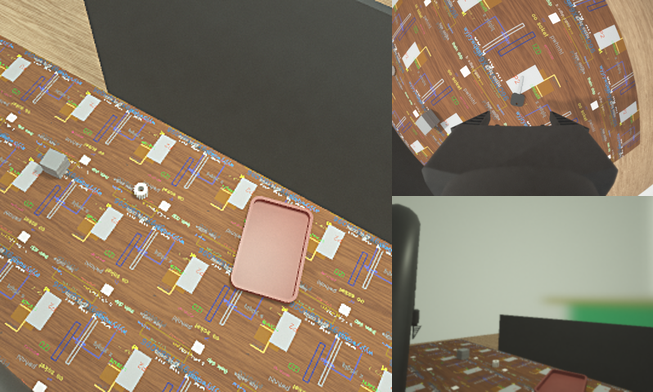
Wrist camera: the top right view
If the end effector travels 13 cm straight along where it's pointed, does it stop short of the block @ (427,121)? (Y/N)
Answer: N
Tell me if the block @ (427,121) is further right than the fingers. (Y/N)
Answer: N
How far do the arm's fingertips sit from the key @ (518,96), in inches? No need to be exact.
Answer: 4 in
